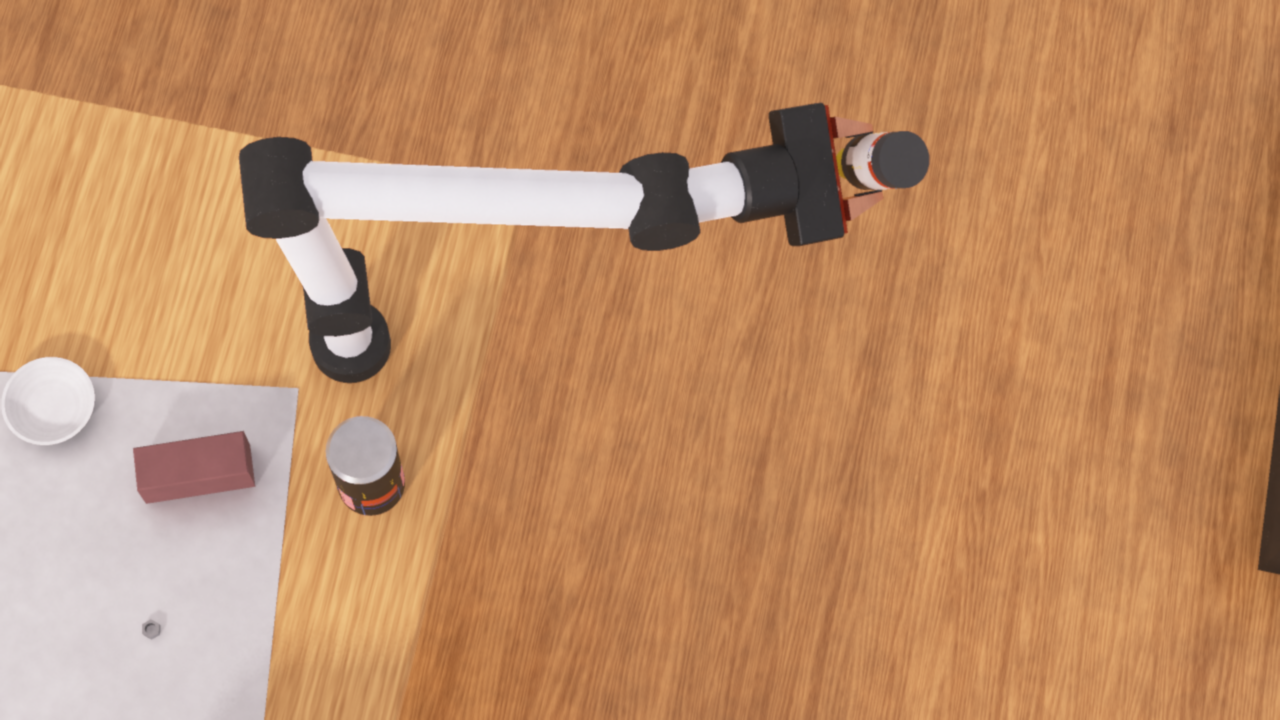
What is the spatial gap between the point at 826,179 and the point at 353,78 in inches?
59.38

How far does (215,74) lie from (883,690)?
4.346 ft

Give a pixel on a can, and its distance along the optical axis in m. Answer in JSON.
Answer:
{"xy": [365, 465], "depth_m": 2.117}

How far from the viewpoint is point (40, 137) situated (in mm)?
2349

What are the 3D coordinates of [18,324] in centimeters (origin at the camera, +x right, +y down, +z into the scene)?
(-62.4, -3.6, 228.2)

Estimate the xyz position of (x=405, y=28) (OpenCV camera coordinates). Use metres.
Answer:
(-0.350, -0.495, 3.398)

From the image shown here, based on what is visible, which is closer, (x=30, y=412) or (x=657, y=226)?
(x=657, y=226)

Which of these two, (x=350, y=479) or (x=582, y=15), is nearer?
(x=350, y=479)

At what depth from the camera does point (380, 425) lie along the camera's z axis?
2130 millimetres

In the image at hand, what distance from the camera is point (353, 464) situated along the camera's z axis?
211.7 centimetres

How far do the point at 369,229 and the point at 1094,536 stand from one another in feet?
4.256

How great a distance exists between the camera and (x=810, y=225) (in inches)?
78.77

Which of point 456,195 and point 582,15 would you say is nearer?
point 456,195

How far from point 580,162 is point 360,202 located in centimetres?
146.0

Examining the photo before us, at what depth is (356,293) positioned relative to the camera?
2.114 meters

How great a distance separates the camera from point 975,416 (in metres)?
3.222

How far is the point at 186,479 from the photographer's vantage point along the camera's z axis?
85.85 inches

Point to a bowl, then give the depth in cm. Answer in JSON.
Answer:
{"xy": [47, 401], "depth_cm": 225.0}

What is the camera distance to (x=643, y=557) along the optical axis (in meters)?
3.142
